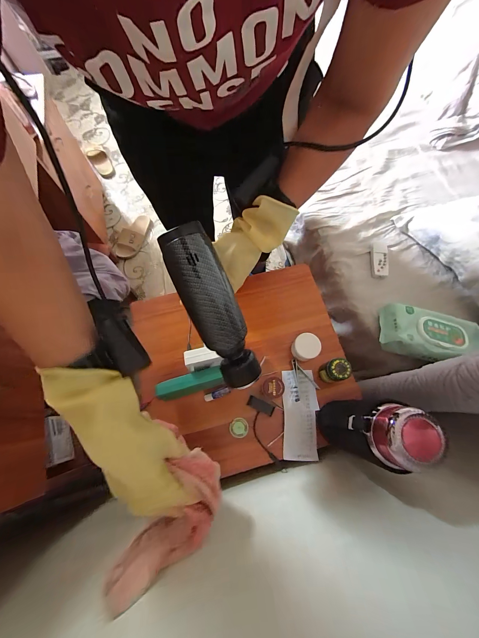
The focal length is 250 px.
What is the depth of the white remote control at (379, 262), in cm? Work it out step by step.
Opposite edges: (378, 242), (380, 277)
Actual span parallel to the image plane ≈ 9.1 cm
Span in pixels = sqrt((380 - 378)^2 + (277 - 242)^2) = 35 px
Depth = focal length * actual span / span in pixels = 250 * 9.1 / 35 = 65.0 cm
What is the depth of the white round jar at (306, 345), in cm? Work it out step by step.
Opposite edges: (291, 347), (321, 347)
Actual span parallel to the image plane ≈ 6.6 cm
Span in pixels = 321 - 291 = 30 px
Depth = focal length * actual span / span in pixels = 250 * 6.6 / 30 = 55.0 cm
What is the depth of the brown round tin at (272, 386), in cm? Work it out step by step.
Opposite edges: (272, 377), (272, 399)
Actual span parallel to the image plane ≈ 4.5 cm
Span in pixels = 399 - 377 = 22 px
Depth = focal length * actual span / span in pixels = 250 * 4.5 / 22 = 51.1 cm
